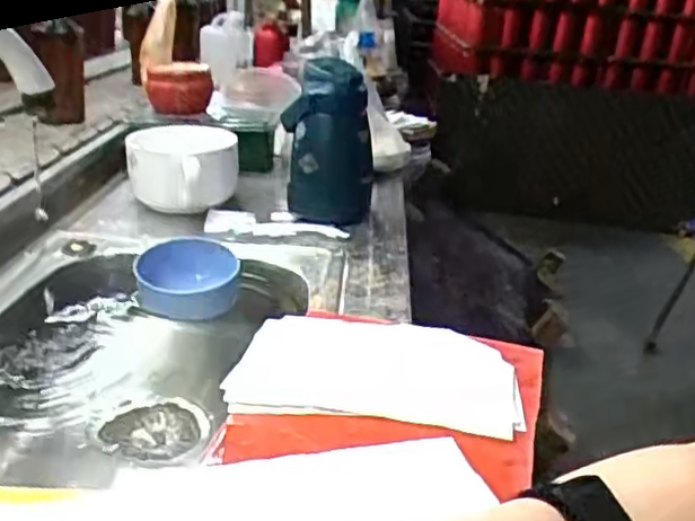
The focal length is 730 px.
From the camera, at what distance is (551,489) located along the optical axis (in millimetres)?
274

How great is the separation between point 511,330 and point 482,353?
5.219 feet

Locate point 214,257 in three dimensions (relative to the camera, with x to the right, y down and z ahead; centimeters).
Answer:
(-14.7, -0.3, 80.8)

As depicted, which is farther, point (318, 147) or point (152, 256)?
point (318, 147)

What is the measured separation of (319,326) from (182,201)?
38.2cm

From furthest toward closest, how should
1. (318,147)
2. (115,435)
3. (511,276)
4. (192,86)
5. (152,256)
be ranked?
(511,276) → (192,86) → (318,147) → (152,256) → (115,435)

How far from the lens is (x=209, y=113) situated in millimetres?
1228

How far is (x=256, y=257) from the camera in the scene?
84.2 cm

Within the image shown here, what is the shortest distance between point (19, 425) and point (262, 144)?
616 mm

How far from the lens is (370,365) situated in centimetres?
67.6

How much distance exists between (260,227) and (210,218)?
0.215 feet

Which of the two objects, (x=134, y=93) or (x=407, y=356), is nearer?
(x=407, y=356)

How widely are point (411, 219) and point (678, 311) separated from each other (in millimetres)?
1189

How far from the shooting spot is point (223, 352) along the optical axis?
0.767 metres

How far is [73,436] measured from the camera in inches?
23.03

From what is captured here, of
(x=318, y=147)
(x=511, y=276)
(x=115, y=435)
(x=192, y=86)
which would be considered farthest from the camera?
(x=511, y=276)

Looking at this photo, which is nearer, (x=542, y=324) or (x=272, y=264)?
(x=272, y=264)

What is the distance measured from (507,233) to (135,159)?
2.102m

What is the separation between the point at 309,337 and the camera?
2.204 feet

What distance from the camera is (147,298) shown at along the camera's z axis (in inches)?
29.65

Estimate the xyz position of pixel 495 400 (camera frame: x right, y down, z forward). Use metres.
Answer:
(0.132, 0.125, 0.644)

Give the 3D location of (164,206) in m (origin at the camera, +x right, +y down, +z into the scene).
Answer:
(-0.249, -0.073, 0.989)

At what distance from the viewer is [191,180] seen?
92.8cm
